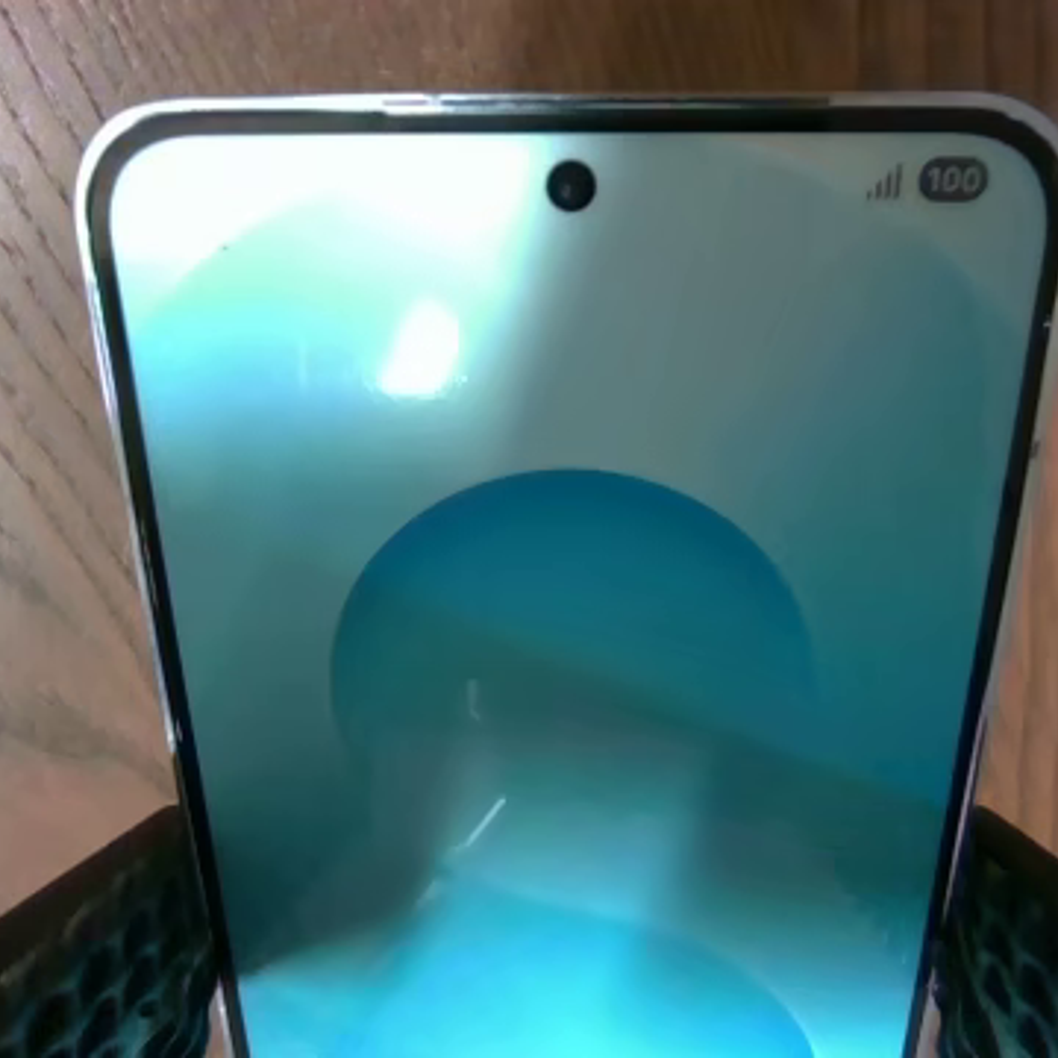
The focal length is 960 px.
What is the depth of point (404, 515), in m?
0.08
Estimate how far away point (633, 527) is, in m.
0.08
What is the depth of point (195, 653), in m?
0.08
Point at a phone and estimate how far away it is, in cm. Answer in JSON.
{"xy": [583, 365], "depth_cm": 7.4}
